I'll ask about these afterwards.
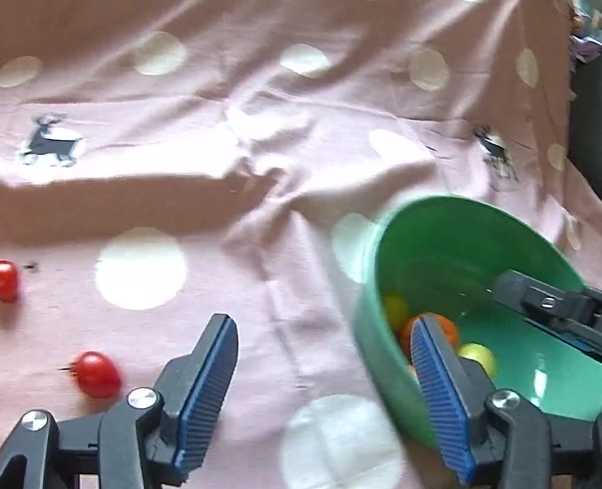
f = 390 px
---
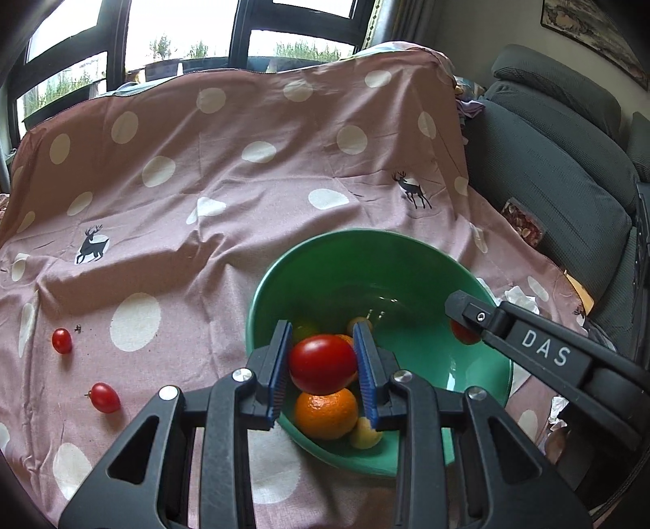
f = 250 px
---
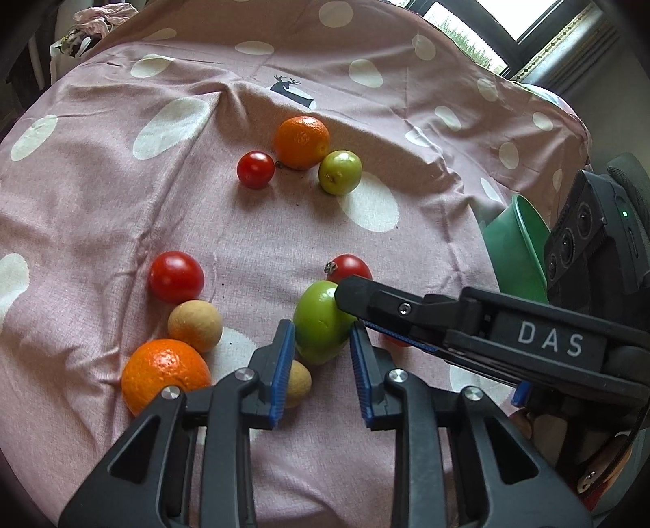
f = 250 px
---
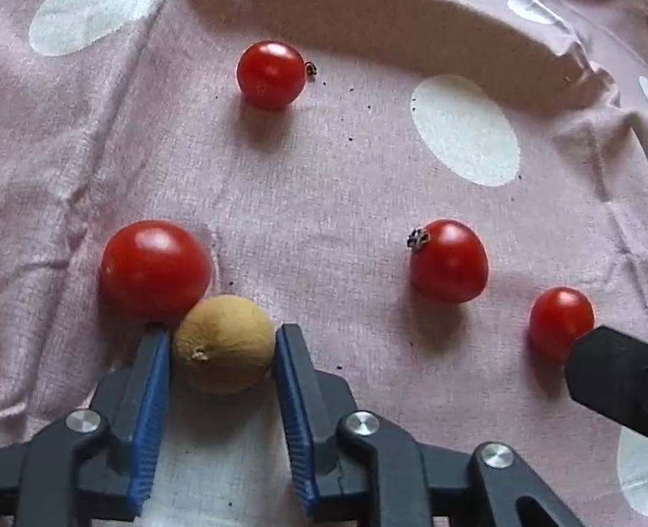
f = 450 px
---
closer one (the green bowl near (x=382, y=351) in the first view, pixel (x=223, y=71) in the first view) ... green bowl near (x=382, y=351) in the first view
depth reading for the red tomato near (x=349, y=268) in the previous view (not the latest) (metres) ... 0.145
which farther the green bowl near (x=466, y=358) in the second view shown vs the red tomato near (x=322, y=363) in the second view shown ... green bowl
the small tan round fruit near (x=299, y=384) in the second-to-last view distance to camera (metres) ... 0.105
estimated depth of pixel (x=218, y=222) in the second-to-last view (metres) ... 0.147
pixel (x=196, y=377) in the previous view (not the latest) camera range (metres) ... 0.079
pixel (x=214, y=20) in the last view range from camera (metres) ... 0.173
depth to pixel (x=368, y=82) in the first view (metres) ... 0.510
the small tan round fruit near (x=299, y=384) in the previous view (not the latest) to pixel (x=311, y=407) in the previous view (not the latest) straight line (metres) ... 0.028
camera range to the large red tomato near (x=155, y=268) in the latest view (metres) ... 0.105
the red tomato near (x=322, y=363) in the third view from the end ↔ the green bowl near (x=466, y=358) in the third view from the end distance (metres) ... 0.168
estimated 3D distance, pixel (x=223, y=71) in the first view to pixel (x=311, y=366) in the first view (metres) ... 0.358
